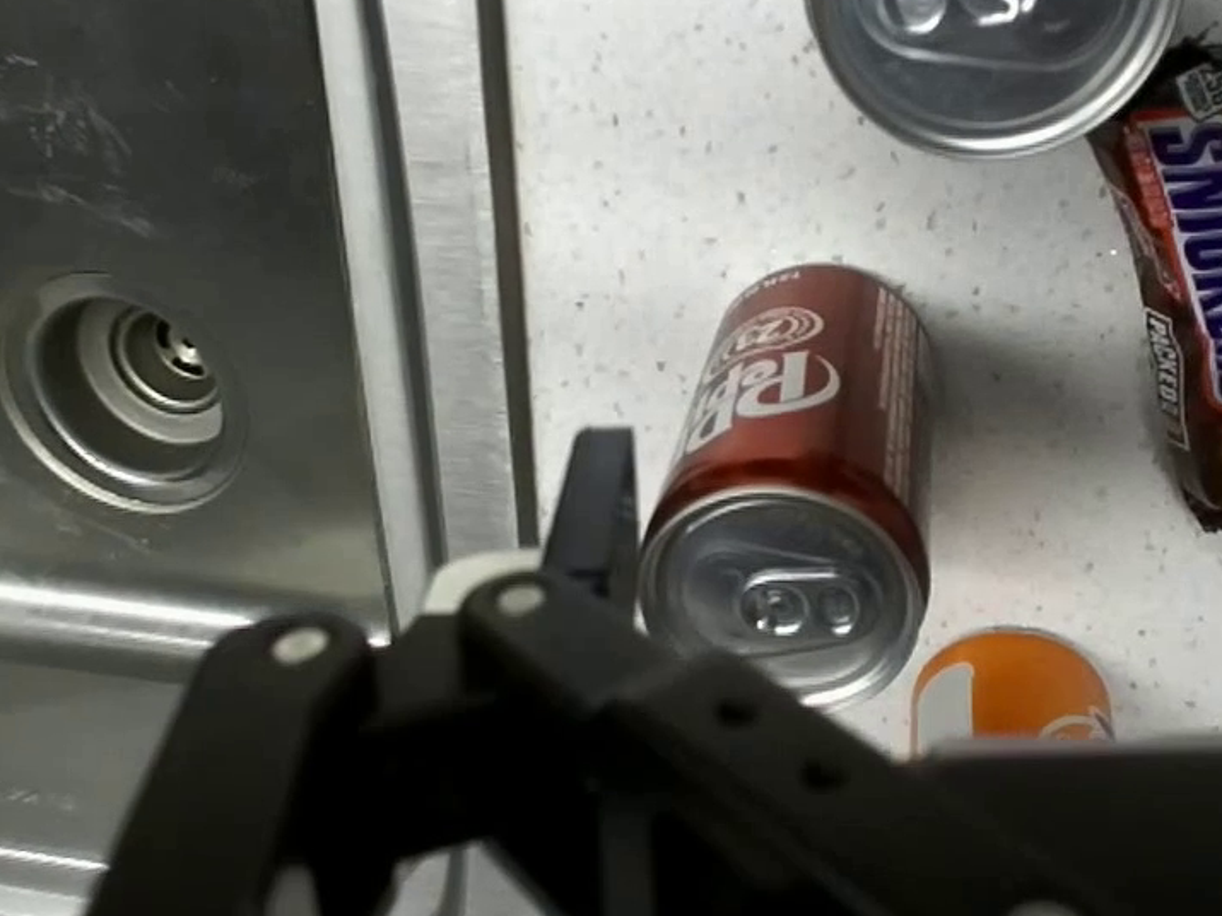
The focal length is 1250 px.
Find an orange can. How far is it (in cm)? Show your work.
Position in the image: (1010, 682)
Edges: (914, 694), (1103, 680)
Apparent size = √((1103 − 914)² + (694 − 680)²) = 190 px
Real size ≈ 5.3 cm
Distance from the camera = focal length × real size / apparent size = 1250 × 5.3 / 190 = 34.9 cm
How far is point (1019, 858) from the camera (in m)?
0.074
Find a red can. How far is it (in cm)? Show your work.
Position in the image: (783, 576)
Edges: (682, 435), (924, 517)
Apparent size = √((924 − 682)² + (517 − 435)²) = 256 px
Real size ≈ 5.1 cm
Distance from the camera = focal length × real size / apparent size = 1250 × 5.1 / 256 = 24.9 cm
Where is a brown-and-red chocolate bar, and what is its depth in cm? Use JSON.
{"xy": [1178, 144], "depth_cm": 26.6}
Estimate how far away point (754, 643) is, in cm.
24.2
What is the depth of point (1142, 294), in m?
0.302
